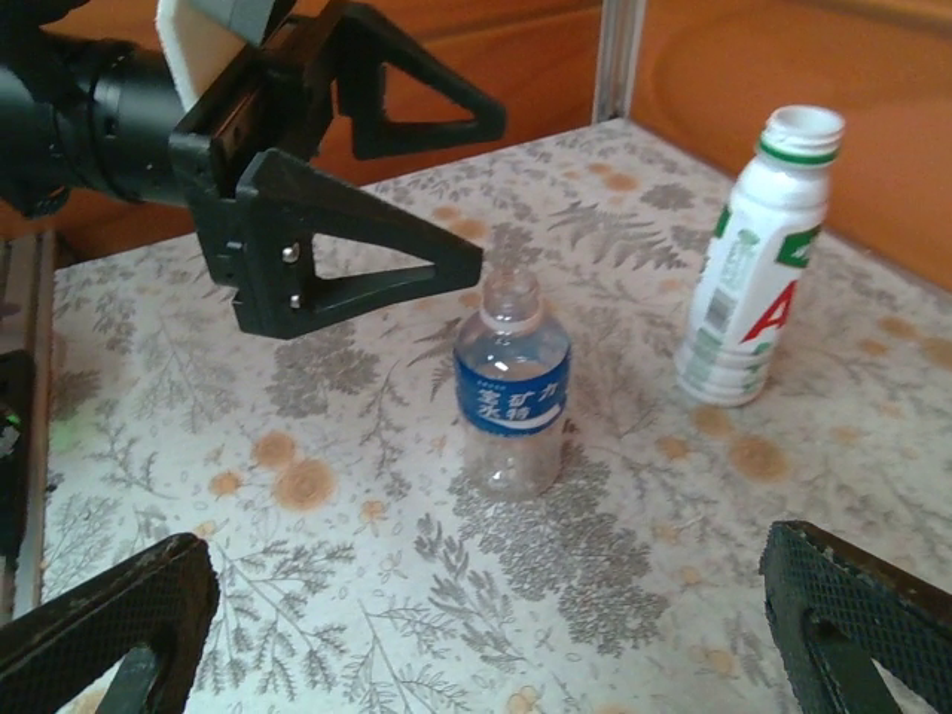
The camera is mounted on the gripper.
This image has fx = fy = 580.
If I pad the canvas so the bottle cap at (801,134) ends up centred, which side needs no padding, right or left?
left
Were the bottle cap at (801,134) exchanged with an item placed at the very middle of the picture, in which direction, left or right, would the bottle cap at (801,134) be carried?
left
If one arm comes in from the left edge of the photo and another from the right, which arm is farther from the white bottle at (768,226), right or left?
left
